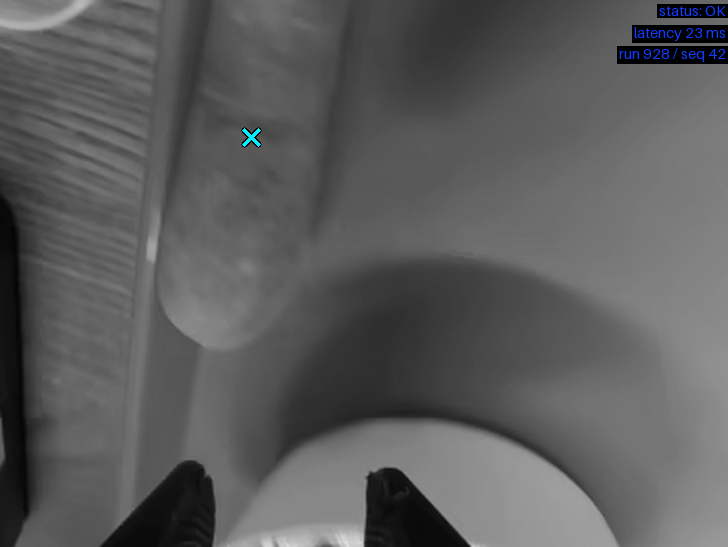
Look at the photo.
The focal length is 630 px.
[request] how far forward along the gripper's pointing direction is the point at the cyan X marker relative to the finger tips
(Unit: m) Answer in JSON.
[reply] {"answer_m": 0.039}
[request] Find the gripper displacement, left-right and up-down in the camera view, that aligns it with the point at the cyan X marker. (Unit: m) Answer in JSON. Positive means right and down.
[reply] {"right_m": -0.006, "down_m": -0.045}
